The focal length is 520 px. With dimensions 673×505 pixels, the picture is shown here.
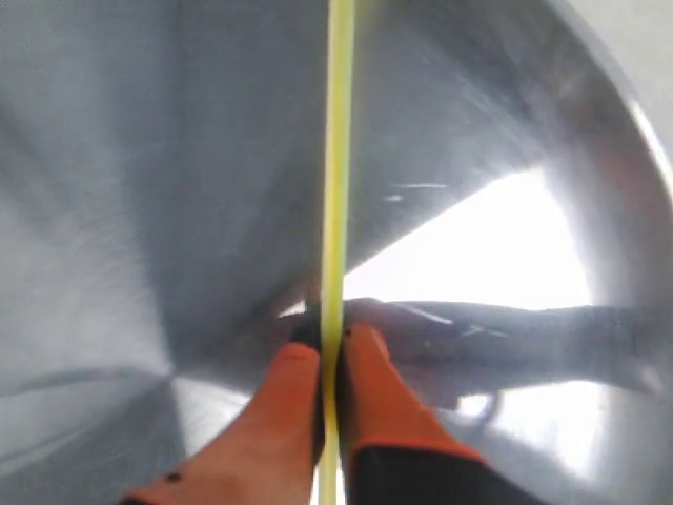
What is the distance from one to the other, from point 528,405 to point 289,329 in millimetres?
60

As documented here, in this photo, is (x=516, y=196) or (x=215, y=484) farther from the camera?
(x=516, y=196)

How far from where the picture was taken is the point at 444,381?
126 millimetres

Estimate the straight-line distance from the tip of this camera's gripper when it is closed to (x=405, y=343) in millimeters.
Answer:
19

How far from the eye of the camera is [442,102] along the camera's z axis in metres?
0.119

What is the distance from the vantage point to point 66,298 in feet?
0.418

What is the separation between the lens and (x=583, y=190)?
11.9 centimetres

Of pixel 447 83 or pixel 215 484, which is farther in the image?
pixel 447 83

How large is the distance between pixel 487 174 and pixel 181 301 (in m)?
0.079

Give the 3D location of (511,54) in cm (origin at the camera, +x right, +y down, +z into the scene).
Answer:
(3.9, -3.9, 11.7)

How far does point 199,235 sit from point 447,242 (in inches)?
2.32

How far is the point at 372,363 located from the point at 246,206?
0.049 meters

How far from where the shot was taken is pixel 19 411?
131 mm

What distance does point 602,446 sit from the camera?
0.125 meters

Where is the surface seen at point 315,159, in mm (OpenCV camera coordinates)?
(-4, -16, 121)

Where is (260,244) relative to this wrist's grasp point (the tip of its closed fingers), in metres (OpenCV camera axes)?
(-0.017, -0.028, 0.004)

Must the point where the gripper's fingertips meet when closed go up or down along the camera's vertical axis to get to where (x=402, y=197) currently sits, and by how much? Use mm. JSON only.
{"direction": "up", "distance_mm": 39}

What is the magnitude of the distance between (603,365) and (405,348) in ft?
0.152

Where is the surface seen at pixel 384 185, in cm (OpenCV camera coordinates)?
(1.2, -1.0, 12.1)

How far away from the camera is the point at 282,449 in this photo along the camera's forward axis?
7.0 centimetres

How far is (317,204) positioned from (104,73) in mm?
57

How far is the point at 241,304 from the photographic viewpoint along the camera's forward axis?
0.126 m

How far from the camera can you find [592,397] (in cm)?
12.4

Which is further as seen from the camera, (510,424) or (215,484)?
(510,424)

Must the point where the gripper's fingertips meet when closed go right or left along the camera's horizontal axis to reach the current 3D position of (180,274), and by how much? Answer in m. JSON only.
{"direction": "left", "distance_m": 0.037}
